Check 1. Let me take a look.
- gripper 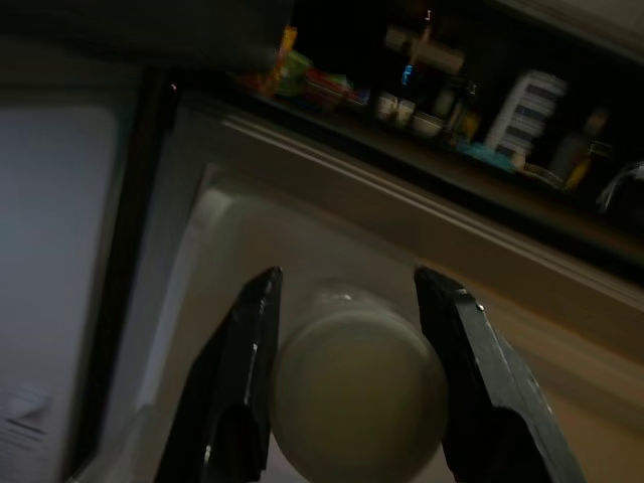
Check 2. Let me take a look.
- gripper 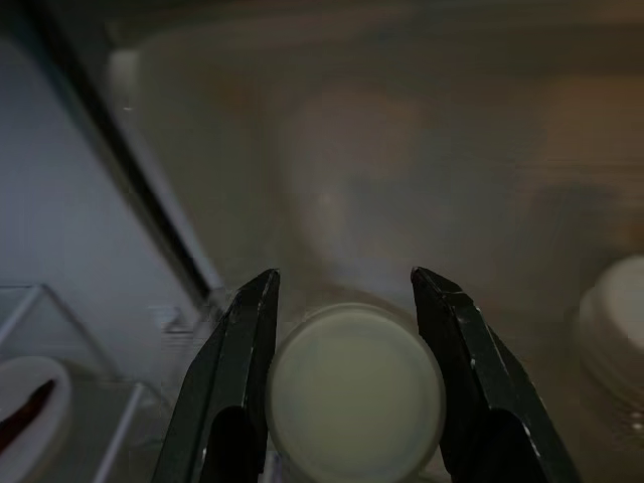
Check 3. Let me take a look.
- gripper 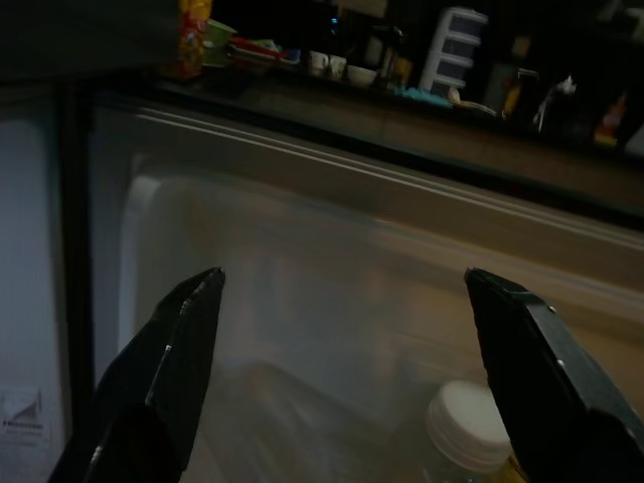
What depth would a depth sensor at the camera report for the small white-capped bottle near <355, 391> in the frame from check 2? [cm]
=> Approx. 7.5 cm.
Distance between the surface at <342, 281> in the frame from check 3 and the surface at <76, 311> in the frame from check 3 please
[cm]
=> Approx. 19.4 cm.
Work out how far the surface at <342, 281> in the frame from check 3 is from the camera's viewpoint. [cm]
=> Approx. 26.7 cm.
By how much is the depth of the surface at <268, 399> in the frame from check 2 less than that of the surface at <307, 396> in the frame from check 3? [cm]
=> 22.3 cm.
